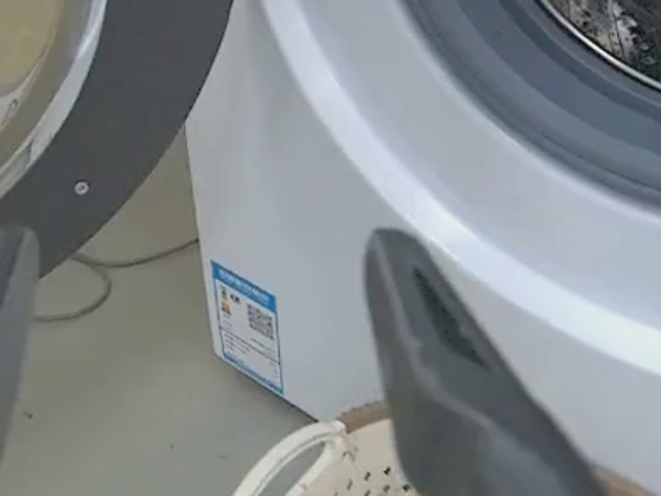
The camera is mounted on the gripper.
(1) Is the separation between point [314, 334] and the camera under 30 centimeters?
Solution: No.
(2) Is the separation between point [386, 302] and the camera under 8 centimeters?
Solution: No.
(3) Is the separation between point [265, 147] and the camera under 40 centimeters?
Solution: No.
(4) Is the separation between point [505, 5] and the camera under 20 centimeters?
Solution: No.
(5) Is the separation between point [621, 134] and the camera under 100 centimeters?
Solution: Yes.
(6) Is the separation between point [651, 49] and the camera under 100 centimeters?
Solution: Yes.
